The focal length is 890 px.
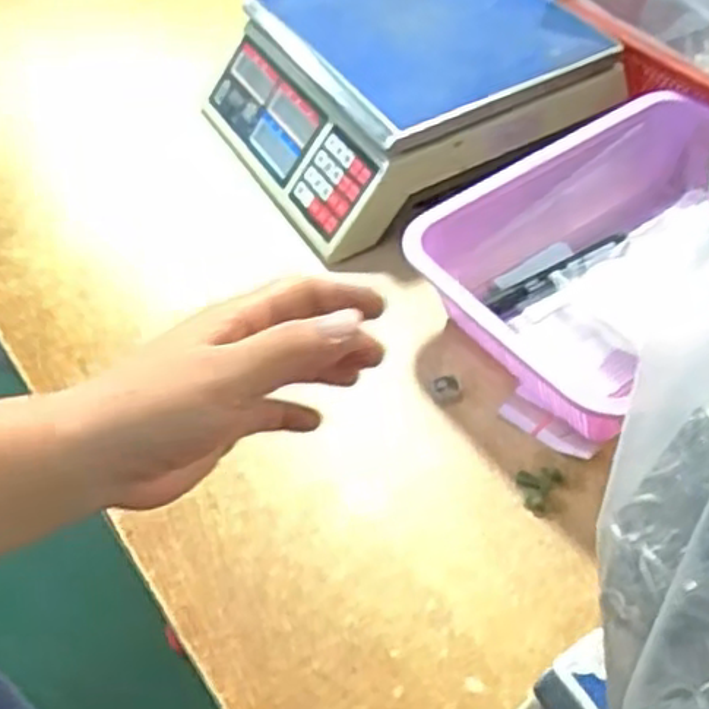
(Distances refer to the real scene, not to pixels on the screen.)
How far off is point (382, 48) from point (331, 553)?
1.442 ft

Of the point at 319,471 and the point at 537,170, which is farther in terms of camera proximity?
the point at 537,170

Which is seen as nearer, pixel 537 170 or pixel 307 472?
pixel 307 472

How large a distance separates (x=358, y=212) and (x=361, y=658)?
1.180ft

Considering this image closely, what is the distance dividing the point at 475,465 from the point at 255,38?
46.9 cm

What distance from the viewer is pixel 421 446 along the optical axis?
0.623m

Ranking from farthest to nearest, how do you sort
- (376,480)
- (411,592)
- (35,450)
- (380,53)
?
(380,53) > (376,480) > (411,592) > (35,450)

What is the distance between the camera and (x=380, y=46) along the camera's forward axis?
0.770 meters

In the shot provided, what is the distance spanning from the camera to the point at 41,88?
109.9 cm

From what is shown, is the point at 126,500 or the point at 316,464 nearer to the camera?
the point at 126,500

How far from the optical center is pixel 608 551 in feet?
1.045

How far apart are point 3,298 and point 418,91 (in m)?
0.384

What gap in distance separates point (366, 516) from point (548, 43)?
437 mm

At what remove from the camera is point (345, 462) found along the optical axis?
2.014ft

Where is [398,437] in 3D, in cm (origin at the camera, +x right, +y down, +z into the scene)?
(3.1, 5.8, 62.7)

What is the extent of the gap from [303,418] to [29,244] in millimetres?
459

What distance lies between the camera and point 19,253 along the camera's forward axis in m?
0.773

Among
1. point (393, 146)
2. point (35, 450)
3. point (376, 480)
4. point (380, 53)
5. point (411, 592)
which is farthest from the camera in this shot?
point (380, 53)

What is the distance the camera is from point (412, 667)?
515 mm

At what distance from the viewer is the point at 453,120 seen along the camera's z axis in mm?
703

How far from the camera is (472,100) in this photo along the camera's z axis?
2.327ft

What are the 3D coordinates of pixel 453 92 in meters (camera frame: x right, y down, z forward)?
(0.080, -0.210, 0.715)

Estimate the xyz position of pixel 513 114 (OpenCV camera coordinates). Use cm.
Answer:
(13.0, -19.6, 72.9)
